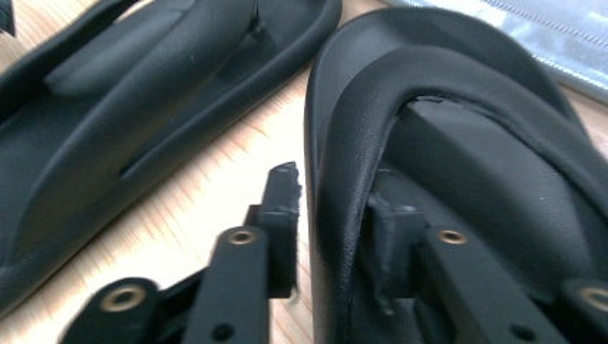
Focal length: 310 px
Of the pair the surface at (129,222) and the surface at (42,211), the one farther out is the surface at (129,222).
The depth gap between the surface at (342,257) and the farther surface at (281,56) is 3.2 inches.
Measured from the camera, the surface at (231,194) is 6.2 inches away.
